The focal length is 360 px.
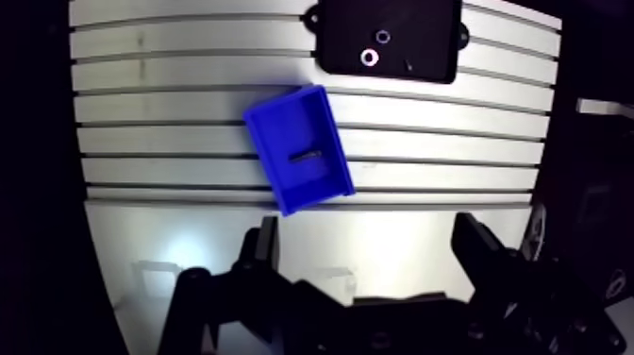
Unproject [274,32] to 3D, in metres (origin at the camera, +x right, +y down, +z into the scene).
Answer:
(-0.039, -0.200, 0.458)

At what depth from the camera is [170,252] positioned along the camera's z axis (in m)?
0.567

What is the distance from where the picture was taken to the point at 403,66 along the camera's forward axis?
48.1 cm

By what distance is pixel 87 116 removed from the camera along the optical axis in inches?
18.77

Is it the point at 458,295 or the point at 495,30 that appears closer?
the point at 495,30

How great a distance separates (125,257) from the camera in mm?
564

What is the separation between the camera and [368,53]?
47.2cm

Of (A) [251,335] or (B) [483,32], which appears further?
(A) [251,335]

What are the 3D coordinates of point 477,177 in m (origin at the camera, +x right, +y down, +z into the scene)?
(0.296, -0.006, 0.564)

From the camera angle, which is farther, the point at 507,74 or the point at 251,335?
the point at 251,335

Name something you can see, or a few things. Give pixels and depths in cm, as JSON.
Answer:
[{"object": "worktop", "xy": [170, 103], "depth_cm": 48.4}, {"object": "black tray", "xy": [425, 48], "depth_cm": 47.2}, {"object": "blue bin", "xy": [282, 127], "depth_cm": 51.0}]

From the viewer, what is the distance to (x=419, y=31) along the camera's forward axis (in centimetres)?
46.3

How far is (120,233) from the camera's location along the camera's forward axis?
1.791 feet

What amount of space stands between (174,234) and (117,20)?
1.126 ft

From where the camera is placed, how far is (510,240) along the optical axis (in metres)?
0.614

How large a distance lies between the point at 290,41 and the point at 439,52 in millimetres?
215

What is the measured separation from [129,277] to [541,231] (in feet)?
2.557

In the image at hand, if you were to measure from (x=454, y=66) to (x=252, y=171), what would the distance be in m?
0.336
